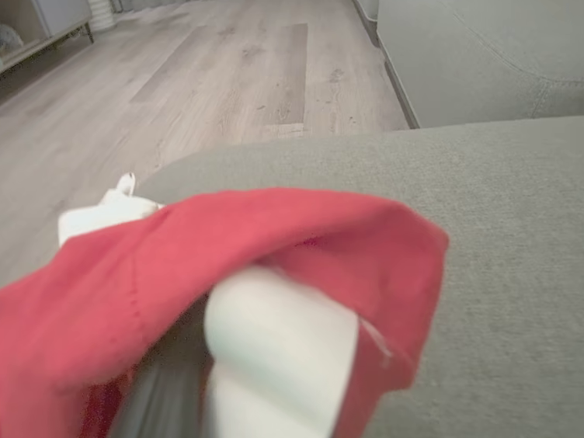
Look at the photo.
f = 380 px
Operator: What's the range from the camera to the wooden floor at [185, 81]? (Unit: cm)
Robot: Roughly 161.4 centimetres.
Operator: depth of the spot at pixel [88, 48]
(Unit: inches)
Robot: Close to 92.4 inches.
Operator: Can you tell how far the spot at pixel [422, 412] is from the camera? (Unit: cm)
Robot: 17.0 centimetres, roughly.
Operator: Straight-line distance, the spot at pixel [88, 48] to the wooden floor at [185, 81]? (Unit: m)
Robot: About 1.281 metres, straight-line.
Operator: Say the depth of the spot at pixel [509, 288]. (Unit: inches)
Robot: About 8.5 inches.
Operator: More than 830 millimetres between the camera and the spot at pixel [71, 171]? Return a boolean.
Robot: true
